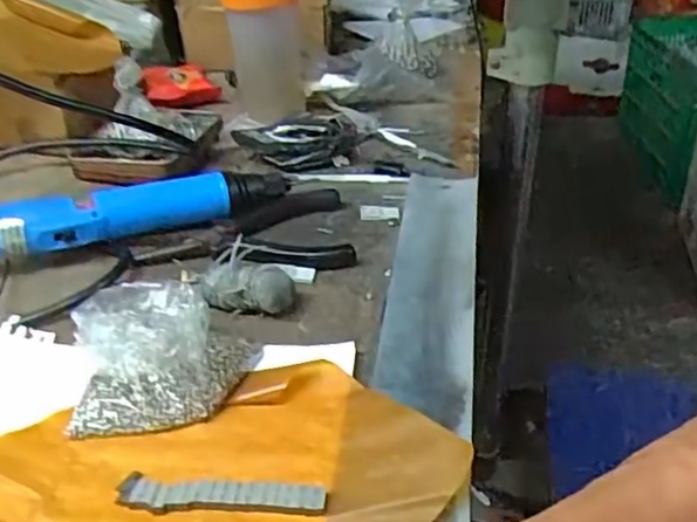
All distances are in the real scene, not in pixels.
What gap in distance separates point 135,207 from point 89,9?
0.393 m

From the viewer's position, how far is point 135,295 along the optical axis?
0.419 meters

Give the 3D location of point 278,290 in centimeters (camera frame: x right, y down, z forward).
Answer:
(-4.2, 1.8, 43.8)

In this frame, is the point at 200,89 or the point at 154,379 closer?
the point at 154,379

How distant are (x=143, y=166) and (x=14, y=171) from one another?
0.122 m

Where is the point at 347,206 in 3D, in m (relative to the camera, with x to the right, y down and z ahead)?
(-0.001, -0.042, 0.565)

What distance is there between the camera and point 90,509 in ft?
1.085

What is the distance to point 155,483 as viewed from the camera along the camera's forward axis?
33.6 centimetres

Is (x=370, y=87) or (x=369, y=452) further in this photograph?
(x=370, y=87)

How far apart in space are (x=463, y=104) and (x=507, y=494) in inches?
25.51

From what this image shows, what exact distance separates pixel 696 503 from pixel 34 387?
0.346 m

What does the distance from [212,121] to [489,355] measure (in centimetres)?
95.1

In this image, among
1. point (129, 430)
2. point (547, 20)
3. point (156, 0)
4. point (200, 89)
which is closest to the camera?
point (129, 430)

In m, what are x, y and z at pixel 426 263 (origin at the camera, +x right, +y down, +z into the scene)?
(0.052, 0.002, 0.481)

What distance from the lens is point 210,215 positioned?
0.531 m

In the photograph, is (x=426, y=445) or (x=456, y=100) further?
(x=456, y=100)

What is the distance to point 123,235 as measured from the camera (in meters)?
0.511

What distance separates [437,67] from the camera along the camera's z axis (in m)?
0.863

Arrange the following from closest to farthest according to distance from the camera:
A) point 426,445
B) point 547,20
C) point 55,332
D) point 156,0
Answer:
point 426,445, point 55,332, point 547,20, point 156,0

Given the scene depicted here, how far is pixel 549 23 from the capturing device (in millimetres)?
700

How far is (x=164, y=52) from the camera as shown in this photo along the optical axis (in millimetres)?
846

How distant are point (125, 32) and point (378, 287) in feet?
1.655

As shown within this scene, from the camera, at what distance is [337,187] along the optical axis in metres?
0.589
